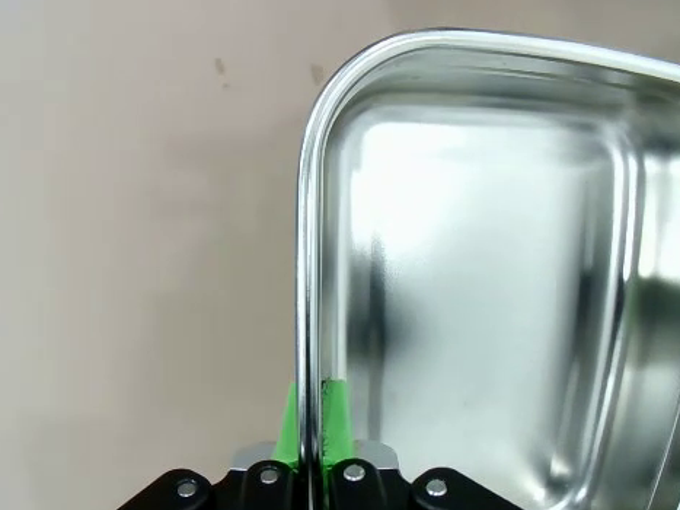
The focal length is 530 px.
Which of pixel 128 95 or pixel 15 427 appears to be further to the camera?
pixel 15 427

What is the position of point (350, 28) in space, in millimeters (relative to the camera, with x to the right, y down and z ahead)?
(6, -134, 293)

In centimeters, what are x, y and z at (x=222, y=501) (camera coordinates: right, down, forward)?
(-2.5, 5.2, 10.1)

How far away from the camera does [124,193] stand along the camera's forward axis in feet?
1.02

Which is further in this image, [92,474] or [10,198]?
[92,474]

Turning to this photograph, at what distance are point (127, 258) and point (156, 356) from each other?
0.07 metres

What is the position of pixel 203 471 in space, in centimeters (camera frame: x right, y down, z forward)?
(-9.8, 15.4, 34.8)

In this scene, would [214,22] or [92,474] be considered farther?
[92,474]

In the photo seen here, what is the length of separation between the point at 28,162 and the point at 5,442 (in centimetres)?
22.4

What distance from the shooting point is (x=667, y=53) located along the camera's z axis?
289 millimetres

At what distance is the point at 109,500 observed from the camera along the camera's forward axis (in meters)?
0.35

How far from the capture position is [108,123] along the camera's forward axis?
1.000 ft

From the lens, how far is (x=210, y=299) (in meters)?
0.32

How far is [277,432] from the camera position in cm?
34.1

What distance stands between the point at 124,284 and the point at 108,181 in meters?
0.07

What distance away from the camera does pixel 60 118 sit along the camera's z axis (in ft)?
1.00

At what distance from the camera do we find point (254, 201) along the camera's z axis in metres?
0.31

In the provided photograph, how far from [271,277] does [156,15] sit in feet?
0.59

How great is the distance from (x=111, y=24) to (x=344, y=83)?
0.812 feet

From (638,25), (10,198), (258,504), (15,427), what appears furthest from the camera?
(15,427)

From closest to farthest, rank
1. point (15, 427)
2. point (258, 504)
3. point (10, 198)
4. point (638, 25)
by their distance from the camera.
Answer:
point (258, 504) → point (638, 25) → point (10, 198) → point (15, 427)

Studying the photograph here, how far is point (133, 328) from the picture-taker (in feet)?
1.08

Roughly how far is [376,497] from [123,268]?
0.889 feet
